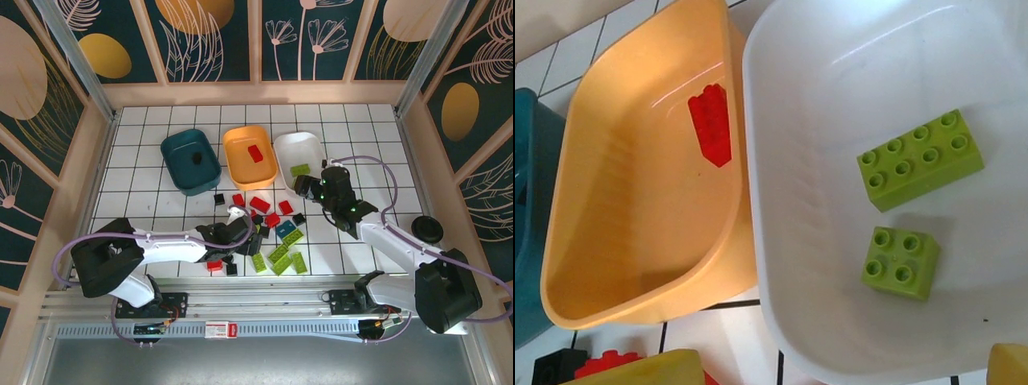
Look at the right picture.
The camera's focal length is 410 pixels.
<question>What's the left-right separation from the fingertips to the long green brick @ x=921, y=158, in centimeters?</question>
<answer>Roughly 4.4 cm to the right for the long green brick @ x=921, y=158.</answer>
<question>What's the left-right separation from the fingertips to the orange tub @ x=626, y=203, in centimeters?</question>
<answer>Roughly 17.6 cm to the left for the orange tub @ x=626, y=203.</answer>
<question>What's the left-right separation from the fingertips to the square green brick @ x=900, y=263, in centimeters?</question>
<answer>Roughly 3.1 cm to the right for the square green brick @ x=900, y=263.</answer>
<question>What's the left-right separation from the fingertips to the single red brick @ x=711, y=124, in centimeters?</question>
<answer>Roughly 9.6 cm to the left for the single red brick @ x=711, y=124.</answer>
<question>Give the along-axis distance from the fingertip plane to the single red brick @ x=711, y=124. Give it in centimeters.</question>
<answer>24.4 cm more.</answer>
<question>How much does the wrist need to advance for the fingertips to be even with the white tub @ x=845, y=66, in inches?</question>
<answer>9.8 in forward.</answer>
